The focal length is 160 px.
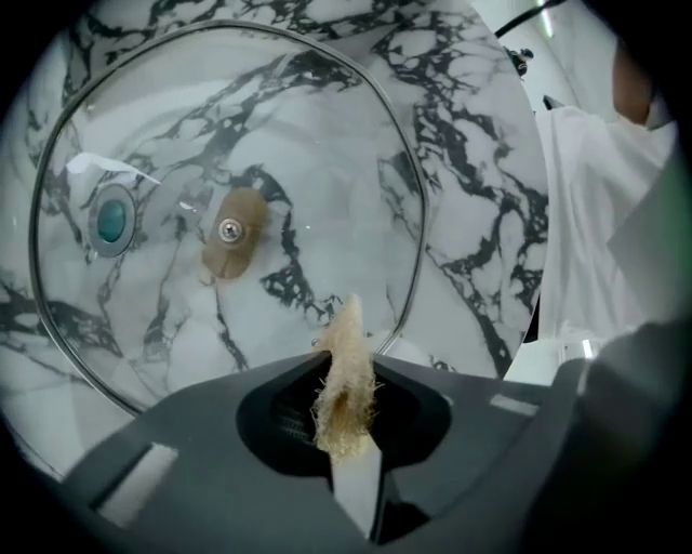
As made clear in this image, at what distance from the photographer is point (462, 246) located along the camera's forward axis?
0.386 ft

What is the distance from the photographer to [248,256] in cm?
12.0

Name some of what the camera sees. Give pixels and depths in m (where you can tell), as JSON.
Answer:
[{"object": "teal drain", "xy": [111, 220]}, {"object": "marble sink", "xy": [480, 215], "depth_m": 0.098}]

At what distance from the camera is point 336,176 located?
0.491 ft

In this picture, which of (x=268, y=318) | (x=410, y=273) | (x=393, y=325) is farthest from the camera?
(x=393, y=325)

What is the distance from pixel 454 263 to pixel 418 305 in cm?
6.5

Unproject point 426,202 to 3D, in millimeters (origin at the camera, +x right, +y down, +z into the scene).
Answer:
(78, -66, 134)

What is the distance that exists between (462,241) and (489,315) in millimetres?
66

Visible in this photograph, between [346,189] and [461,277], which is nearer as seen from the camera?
[461,277]

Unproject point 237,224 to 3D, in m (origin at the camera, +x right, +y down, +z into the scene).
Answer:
(-0.064, -0.030, 0.088)

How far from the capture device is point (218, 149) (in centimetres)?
9.4

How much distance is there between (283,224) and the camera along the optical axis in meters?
0.136

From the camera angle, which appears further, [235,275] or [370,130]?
[370,130]

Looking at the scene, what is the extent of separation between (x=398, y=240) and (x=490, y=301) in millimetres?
108

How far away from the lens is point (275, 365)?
0.268ft

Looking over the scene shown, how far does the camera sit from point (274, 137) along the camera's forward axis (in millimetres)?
113

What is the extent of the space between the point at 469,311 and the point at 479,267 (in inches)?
1.60

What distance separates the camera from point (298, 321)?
0.160m
